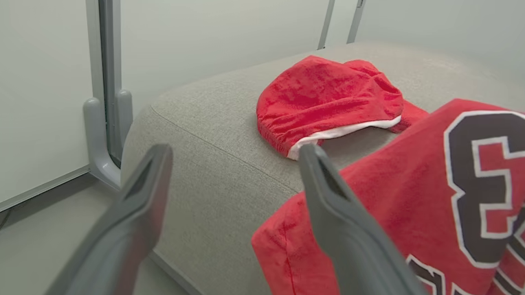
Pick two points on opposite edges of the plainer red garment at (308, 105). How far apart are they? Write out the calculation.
True span ≈ 17.7 cm
Opposite edges: (257, 119), (391, 84)
Apparent span = √((391 - 257)² + (119 - 84)²) = 138 px
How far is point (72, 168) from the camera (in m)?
0.727
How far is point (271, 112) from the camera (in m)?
0.405
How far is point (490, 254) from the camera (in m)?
0.164
